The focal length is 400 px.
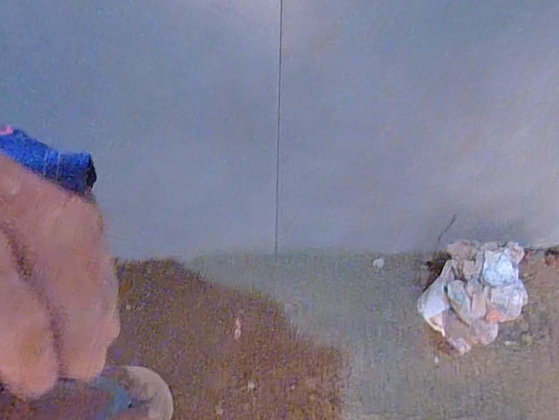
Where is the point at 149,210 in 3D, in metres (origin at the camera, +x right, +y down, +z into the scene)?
(-0.199, 0.000, 0.610)

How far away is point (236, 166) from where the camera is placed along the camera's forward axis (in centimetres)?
56.6

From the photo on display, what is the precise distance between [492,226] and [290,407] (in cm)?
44.7

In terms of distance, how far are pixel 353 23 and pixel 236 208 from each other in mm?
374

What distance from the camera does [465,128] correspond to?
0.512m

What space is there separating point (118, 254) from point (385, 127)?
45.2 centimetres

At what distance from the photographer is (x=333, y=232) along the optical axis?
0.705 m

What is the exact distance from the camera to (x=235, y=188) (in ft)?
1.962

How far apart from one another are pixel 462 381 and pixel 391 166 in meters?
0.328

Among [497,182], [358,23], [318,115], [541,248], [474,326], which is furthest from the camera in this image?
[541,248]

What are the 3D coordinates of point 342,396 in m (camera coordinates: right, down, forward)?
(0.089, 0.260, 0.558)

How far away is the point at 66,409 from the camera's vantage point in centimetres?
51.7

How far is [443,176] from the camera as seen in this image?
590mm

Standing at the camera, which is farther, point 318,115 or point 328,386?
point 328,386

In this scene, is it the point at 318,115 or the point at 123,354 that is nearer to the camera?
the point at 318,115

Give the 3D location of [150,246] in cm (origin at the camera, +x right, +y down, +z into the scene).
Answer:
(-21.0, 5.9, 64.9)

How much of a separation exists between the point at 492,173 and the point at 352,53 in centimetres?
34.8

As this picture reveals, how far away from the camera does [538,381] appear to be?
0.589m

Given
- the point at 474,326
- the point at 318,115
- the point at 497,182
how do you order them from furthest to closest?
the point at 497,182 > the point at 474,326 > the point at 318,115

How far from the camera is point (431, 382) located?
576mm

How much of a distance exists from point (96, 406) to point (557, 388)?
0.653 m

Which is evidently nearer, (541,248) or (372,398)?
(372,398)

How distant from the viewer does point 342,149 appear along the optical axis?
542 millimetres
